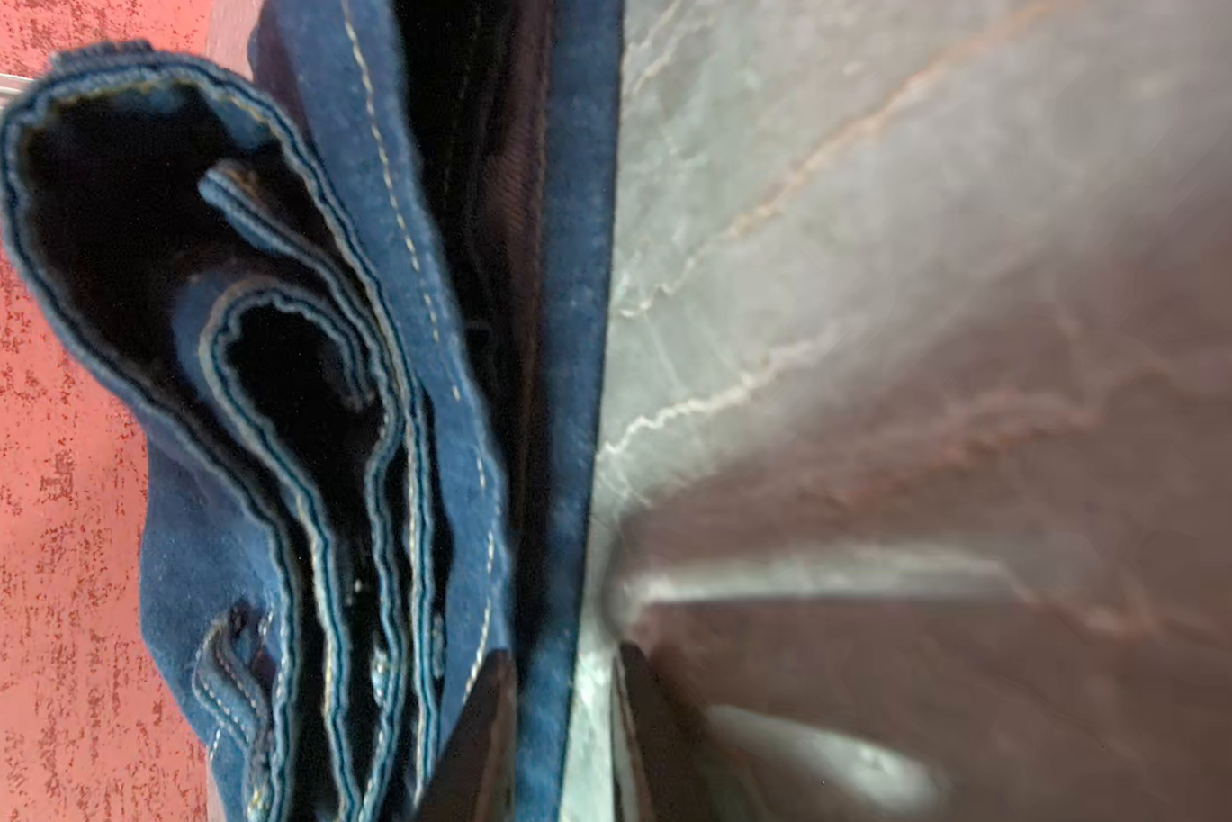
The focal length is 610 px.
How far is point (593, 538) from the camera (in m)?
0.106
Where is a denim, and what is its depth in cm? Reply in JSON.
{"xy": [310, 254], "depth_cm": 10.3}
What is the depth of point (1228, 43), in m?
0.045
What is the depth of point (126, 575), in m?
0.584
